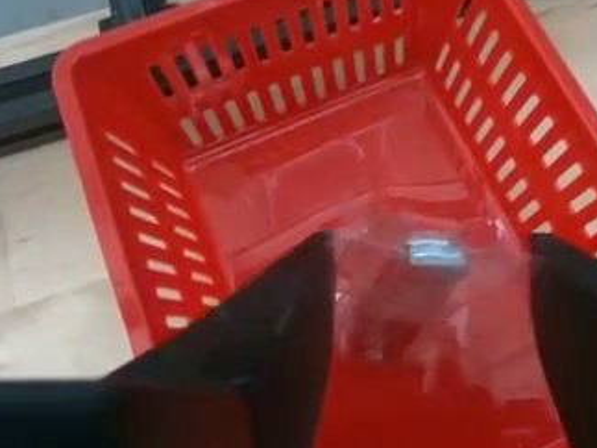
side shift to align with the red tray located at (x=344, y=93): 0.024 meters to the left
the red tray located at (x=344, y=93) forward separation from the fingertips along the gripper's pointing direction: 0.094 meters
the red tray located at (x=344, y=93) up/down offset (gripper frame): 0.007 meters up
